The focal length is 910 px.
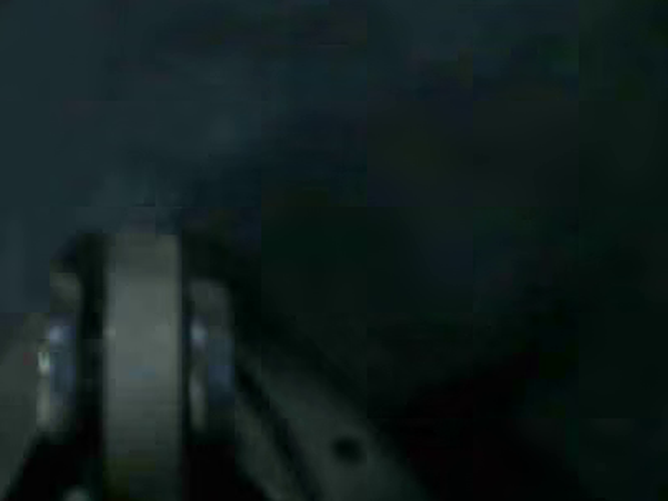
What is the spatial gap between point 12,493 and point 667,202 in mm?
87

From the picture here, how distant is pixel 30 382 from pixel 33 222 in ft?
0.417

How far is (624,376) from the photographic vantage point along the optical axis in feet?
0.414

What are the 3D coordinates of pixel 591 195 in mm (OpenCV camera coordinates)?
(32, -6, 127)

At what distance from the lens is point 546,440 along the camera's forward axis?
0.432 feet

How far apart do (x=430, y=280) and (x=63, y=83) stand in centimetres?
9.9

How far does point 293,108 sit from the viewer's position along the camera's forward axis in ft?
0.513

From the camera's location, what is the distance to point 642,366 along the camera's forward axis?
0.125 metres

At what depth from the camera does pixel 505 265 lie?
0.136m

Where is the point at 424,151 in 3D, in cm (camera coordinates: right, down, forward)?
(1.2, -1.4, 14.3)

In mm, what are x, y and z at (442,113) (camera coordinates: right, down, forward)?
(14, -19, 140)

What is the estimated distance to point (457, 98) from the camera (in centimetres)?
13.8

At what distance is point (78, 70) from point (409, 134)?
8.4 cm

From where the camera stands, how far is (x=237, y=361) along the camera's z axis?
0.309 feet

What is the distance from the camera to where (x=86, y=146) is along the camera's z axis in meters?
0.192

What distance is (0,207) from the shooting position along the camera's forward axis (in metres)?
0.217
